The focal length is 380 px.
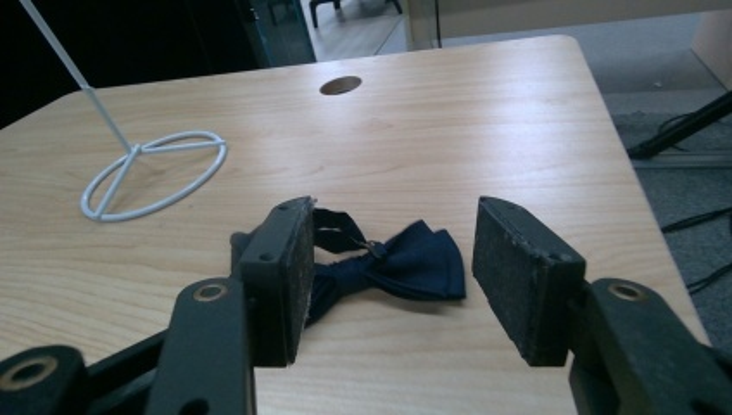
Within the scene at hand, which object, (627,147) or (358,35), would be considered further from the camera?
(358,35)

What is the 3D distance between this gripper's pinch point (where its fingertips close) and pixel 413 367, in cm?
8.7

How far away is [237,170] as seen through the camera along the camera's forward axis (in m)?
0.33

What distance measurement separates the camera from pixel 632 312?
0.199ft

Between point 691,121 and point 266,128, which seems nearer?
point 266,128

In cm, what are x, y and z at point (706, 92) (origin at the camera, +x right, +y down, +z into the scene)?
(125.6, -42.0, 137.1)

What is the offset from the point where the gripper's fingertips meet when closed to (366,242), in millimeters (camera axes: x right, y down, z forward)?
(-8, 13, 96)

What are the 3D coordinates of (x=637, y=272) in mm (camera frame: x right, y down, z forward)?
(133, 32, 182)

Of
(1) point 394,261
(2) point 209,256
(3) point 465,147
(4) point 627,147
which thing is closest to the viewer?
(1) point 394,261

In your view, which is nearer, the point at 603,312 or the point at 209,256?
the point at 603,312

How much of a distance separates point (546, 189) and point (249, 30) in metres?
1.51

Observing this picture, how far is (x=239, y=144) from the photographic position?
1.201 ft

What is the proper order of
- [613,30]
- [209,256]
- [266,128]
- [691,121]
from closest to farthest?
[209,256] < [266,128] < [691,121] < [613,30]

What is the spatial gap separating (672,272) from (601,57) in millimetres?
1958

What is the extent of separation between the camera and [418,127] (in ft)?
1.06

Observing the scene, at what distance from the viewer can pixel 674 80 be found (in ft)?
4.84

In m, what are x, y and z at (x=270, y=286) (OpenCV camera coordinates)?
(-0.018, 0.015, 0.070)

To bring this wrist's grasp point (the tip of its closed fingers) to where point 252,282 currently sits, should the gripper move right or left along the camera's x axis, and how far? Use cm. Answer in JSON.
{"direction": "left", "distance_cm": 3.0}

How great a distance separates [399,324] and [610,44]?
2171mm

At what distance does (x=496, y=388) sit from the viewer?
15.5 cm

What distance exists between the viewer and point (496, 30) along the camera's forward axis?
134.1cm

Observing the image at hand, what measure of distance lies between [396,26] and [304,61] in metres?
1.06

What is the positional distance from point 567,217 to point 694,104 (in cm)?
158.9

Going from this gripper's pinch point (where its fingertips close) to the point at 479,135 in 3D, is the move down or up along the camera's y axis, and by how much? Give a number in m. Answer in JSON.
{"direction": "up", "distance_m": 0.063}

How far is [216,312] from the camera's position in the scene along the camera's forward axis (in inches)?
2.43

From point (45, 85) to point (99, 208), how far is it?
1.20 meters

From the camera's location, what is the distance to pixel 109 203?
0.33 metres
